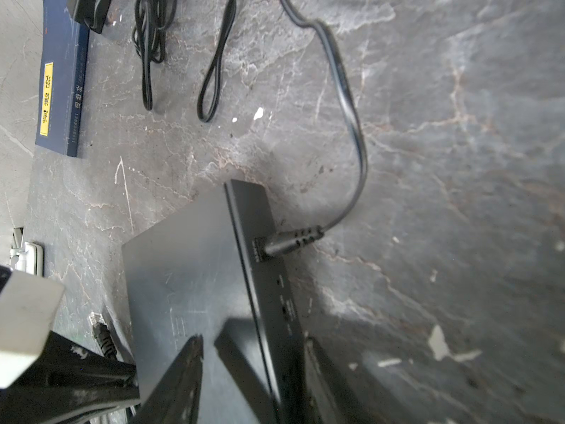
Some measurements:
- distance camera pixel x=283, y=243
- It's about 93 millimeters away.
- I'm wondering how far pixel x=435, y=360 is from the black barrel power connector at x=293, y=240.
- ~56 millimeters
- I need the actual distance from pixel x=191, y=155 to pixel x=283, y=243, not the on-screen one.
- The distance is about 91 millimeters.
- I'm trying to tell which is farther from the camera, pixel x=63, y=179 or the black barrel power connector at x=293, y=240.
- Pixel x=63, y=179 is further.
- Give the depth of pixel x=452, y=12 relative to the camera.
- That's 82 millimeters.
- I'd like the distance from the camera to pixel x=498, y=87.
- I'd say 77 millimeters.
